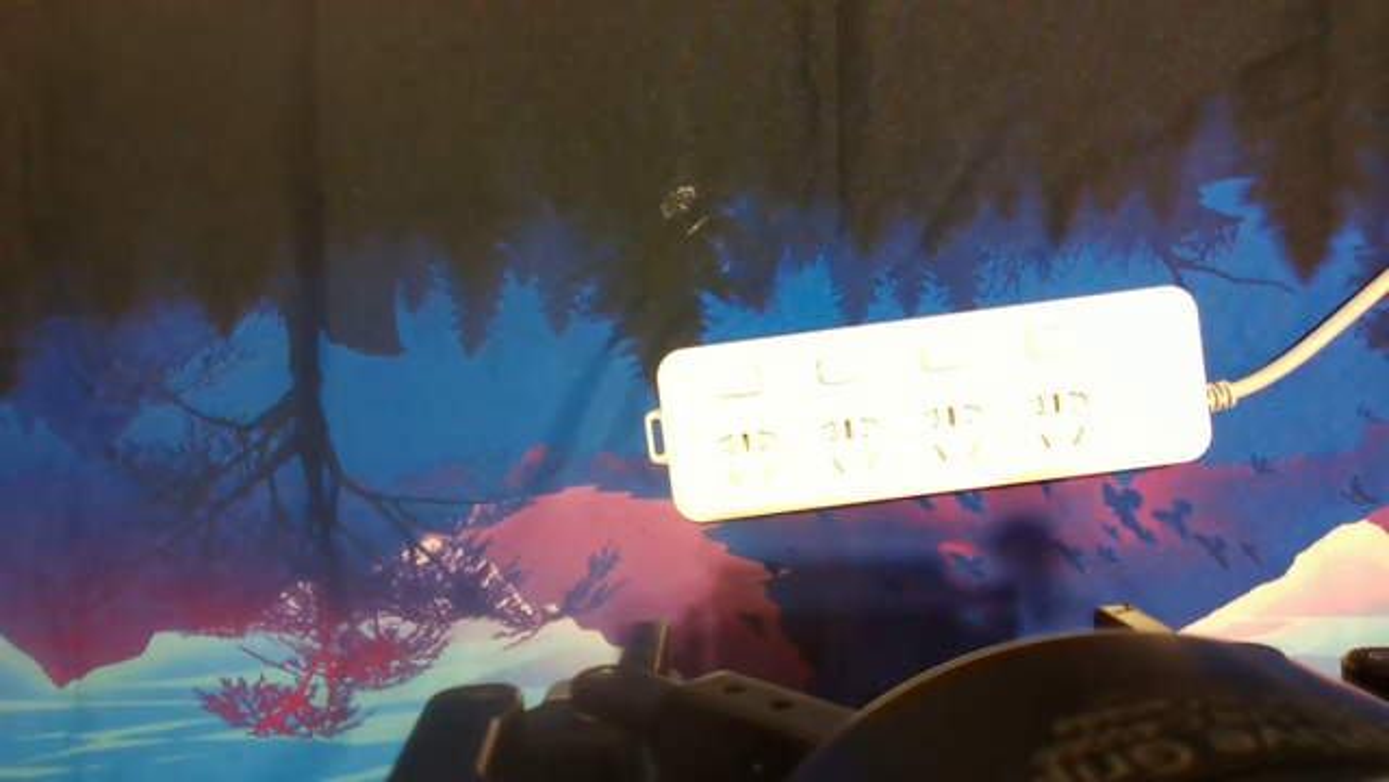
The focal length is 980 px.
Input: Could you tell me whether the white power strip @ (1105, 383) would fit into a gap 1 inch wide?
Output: No.
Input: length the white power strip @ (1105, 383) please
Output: 9.1 inches.
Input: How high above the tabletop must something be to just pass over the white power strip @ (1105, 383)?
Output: 1.1 inches.
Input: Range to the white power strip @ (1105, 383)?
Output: 15.7 inches.
